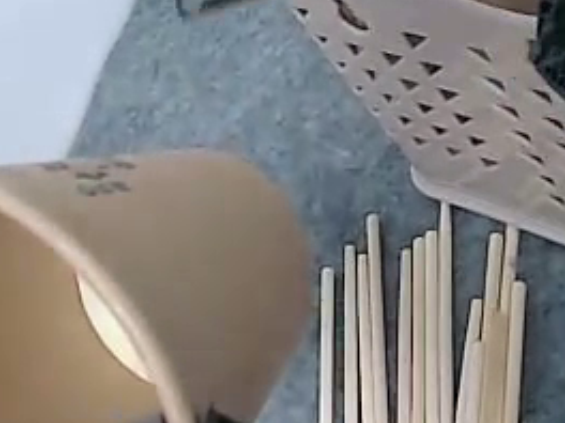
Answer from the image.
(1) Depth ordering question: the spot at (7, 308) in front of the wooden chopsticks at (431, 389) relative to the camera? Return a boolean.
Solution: True
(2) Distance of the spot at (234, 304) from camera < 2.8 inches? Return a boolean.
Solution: False
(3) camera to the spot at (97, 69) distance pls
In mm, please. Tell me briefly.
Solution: The depth of the spot at (97, 69) is 447 millimeters.
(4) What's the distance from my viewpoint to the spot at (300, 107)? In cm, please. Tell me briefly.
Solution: The depth of the spot at (300, 107) is 40.2 centimeters.
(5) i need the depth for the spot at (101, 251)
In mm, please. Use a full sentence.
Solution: From the viewpoint of this photo, the spot at (101, 251) is 122 millimeters away.
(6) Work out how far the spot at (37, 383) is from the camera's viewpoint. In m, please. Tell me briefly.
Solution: The spot at (37, 383) is at a depth of 0.189 meters.
